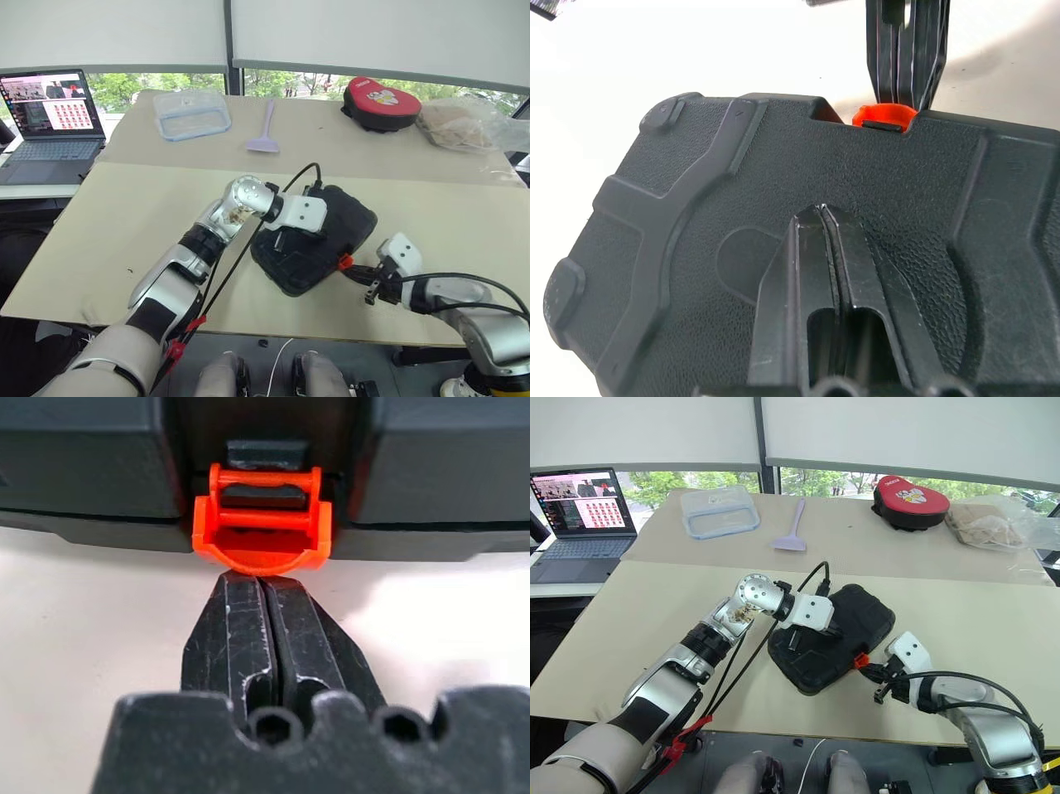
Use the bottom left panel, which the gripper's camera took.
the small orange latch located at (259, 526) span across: 1.0 in
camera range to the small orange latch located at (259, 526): 3.3 in
